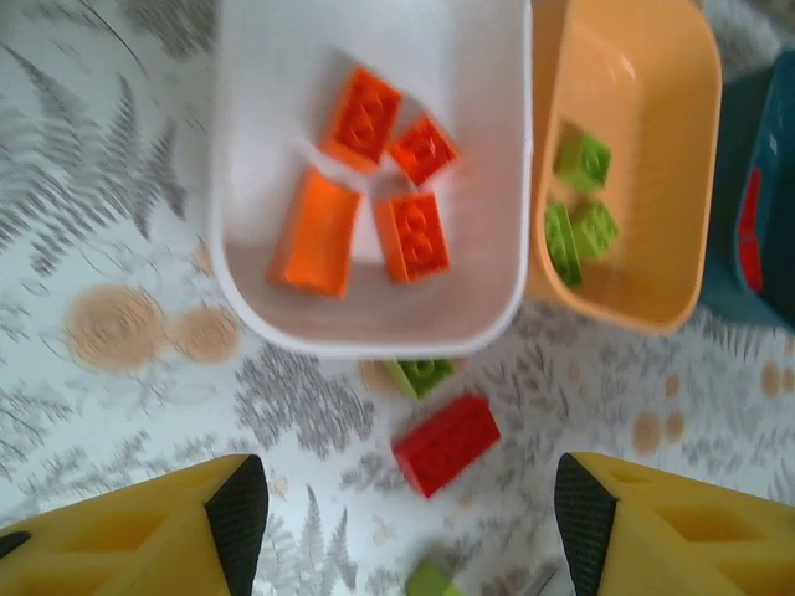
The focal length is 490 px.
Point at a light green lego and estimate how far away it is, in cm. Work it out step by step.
Position in the image: (594, 229)
Endpoints: (581, 206), (604, 253)
Size in pixels = √((604 − 581)² + (253 − 206)²) = 52 px
Actual size ≈ 3.9 cm
Distance from the camera = focal length × actual size ÷ size in pixels = 490 × 3.9 ÷ 52 = 36.8 cm
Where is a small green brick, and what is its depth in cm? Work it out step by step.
Position in the image: (584, 158)
Endpoints: (577, 189), (590, 134)
Size in pixels = √((590 − 577)² + (189 − 134)²) = 57 px
Actual size ≈ 4.0 cm
Distance from the camera = focal length × actual size ÷ size in pixels = 490 × 4.0 ÷ 57 = 34.4 cm
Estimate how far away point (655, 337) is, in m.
0.424
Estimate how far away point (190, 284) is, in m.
0.242
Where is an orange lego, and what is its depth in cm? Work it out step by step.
Position in the image: (311, 261)
Endpoints: (287, 223), (352, 241)
Size in pixels = √((352 − 287)² + (241 − 223)²) = 67 px
Actual size ≈ 3.5 cm
Distance from the camera = focal length × actual size ÷ size in pixels = 490 × 3.5 ÷ 67 = 25.6 cm
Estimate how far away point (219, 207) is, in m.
0.192
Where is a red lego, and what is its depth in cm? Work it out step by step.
Position in the image: (431, 456)
Endpoints: (406, 475), (490, 411)
Size in pixels = √((490 − 406)² + (475 − 411)²) = 106 px
Actual size ≈ 6.6 cm
Distance from the camera = focal length × actual size ÷ size in pixels = 490 × 6.6 ÷ 106 = 30.5 cm
